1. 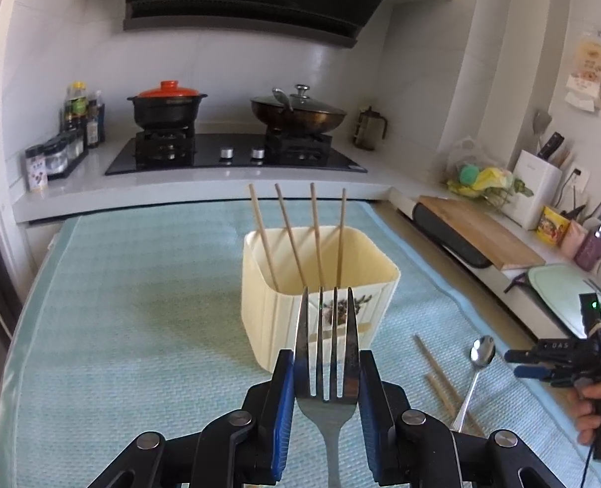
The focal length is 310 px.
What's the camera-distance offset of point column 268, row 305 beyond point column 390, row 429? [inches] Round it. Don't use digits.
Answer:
nine inches
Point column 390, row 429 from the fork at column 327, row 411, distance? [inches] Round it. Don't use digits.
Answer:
two inches
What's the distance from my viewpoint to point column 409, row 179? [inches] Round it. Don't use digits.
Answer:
thirty-eight inches
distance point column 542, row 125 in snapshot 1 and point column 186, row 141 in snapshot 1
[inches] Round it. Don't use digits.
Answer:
forty-seven inches
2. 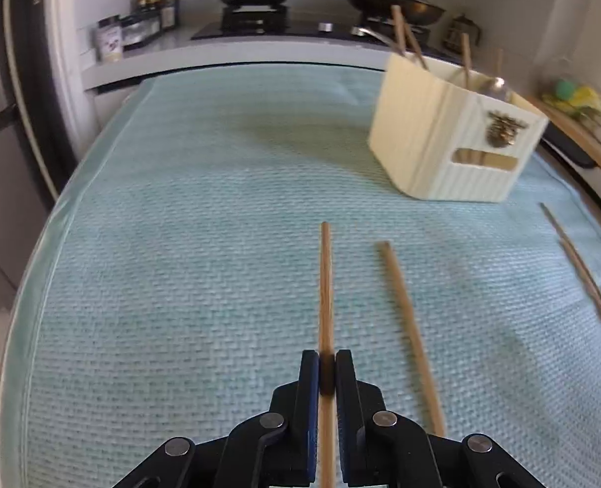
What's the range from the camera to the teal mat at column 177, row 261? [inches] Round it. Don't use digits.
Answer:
nine inches
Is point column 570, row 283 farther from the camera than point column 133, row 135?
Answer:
nope
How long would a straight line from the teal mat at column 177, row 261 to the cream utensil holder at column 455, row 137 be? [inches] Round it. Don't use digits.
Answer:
ten inches
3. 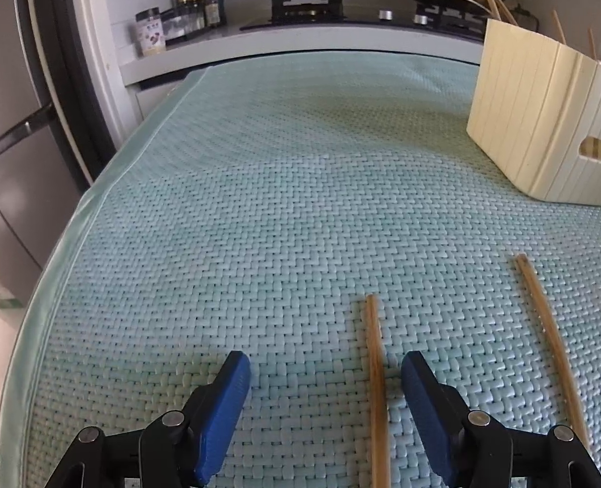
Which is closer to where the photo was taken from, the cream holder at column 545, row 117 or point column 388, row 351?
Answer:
point column 388, row 351
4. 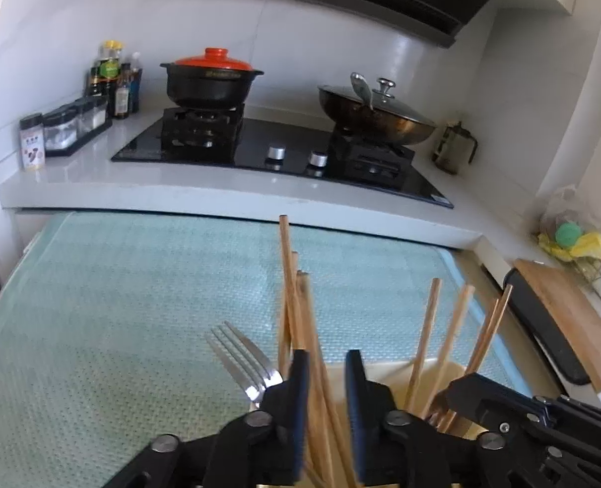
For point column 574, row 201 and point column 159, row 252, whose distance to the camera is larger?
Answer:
point column 574, row 201
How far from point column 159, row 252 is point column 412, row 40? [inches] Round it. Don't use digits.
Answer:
thirty-nine inches
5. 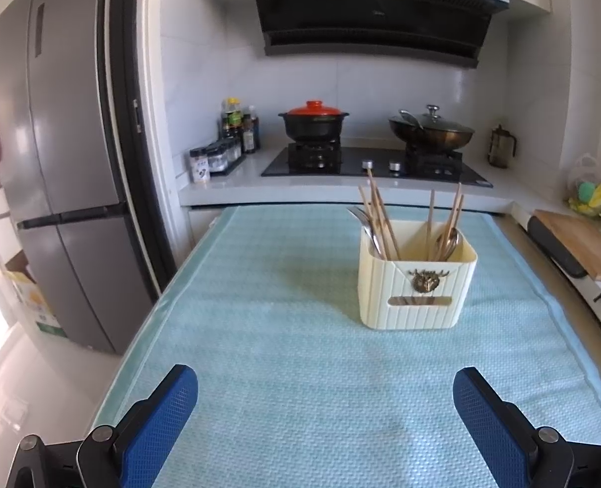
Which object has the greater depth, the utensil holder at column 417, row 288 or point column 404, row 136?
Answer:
point column 404, row 136
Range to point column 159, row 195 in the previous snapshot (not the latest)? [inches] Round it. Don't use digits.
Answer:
eighteen inches
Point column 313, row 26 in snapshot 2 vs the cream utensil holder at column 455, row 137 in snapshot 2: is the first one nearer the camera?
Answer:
nope
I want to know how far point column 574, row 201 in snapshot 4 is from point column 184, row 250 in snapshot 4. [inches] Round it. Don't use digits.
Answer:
thirty-seven inches
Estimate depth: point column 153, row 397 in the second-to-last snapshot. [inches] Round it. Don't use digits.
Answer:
ten inches
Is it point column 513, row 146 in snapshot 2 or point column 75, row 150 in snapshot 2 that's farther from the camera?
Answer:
point column 75, row 150 in snapshot 2
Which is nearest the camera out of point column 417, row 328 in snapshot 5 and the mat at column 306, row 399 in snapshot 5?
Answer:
the mat at column 306, row 399 in snapshot 5
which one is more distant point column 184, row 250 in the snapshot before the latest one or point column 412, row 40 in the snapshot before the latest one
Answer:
point column 412, row 40 in the snapshot before the latest one
